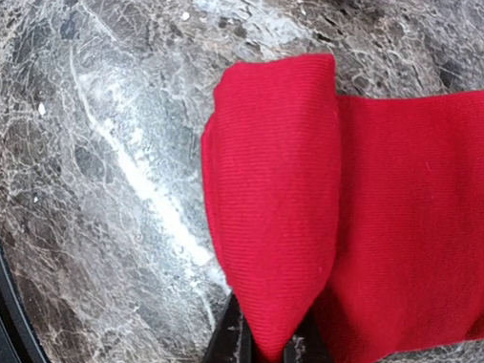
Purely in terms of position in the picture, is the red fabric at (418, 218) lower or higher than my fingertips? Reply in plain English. In the picture, the red fabric at (418, 218) appears higher than the fingertips.
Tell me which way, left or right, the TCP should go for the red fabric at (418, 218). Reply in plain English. The side of the gripper that the red fabric is on is the right.
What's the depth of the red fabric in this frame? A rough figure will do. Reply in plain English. The estimated depth of the red fabric from the camera is 0.09m.
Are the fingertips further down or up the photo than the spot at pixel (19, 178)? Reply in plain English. The fingertips are further down in the photo.
